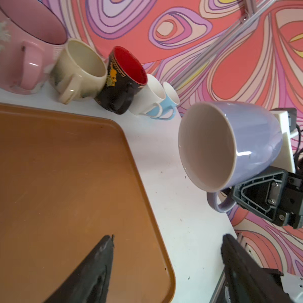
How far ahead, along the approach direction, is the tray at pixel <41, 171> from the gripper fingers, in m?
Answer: 0.161 m
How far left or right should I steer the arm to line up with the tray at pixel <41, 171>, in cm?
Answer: Left 19.2 cm
